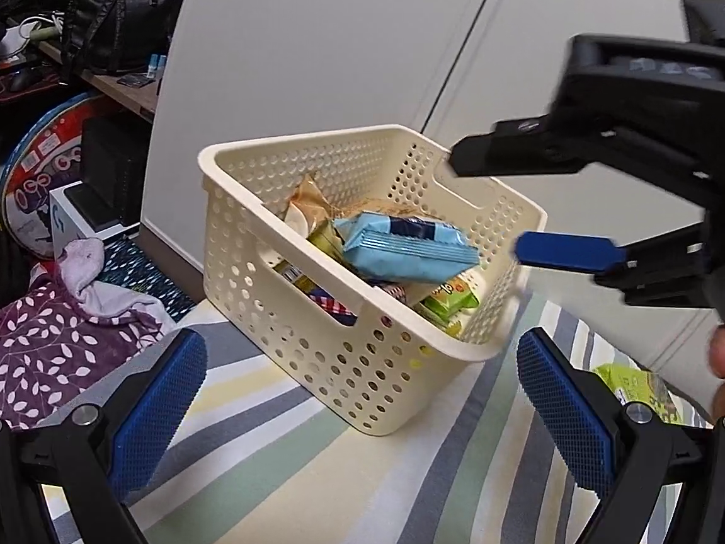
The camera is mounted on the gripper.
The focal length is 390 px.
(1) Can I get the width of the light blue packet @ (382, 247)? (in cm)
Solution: about 3.5 centimeters
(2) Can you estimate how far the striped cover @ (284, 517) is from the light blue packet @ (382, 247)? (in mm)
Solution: about 144 millimeters
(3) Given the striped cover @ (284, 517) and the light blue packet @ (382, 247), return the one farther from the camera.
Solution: the light blue packet
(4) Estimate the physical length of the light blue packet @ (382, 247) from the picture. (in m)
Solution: about 0.077 meters
